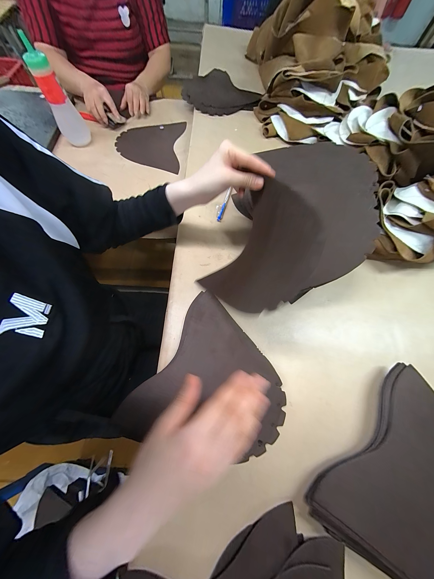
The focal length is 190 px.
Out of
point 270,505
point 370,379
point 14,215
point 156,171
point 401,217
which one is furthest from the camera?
point 156,171

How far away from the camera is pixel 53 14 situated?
56.1cm

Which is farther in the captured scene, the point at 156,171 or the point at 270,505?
the point at 156,171

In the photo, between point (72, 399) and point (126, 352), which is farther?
point (126, 352)

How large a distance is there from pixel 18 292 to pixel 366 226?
1.589ft

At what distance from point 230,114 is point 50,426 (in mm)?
879

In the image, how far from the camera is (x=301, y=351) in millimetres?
353

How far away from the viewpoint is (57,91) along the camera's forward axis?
0.458 m

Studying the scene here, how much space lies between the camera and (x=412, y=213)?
38.8 centimetres

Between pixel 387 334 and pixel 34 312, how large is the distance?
0.571 metres

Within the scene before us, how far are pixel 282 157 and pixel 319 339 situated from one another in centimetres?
39.5

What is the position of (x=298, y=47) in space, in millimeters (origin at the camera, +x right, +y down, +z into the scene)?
(211, -628, 503)

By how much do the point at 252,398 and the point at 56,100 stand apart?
29.88 inches

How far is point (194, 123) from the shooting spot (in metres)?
0.588

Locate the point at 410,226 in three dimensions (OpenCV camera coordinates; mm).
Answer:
(386, -126, 385)

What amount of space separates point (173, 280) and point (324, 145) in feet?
1.389

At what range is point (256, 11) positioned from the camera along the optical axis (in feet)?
4.161

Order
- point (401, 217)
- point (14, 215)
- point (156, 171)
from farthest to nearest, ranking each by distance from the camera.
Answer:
point (156, 171), point (401, 217), point (14, 215)

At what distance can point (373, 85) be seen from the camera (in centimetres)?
60.2

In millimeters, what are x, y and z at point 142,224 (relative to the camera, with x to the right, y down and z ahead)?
(-144, -125, 375)

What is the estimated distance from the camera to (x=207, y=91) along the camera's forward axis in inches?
23.73

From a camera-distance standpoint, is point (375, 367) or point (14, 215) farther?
point (375, 367)

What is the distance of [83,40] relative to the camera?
59.3 cm
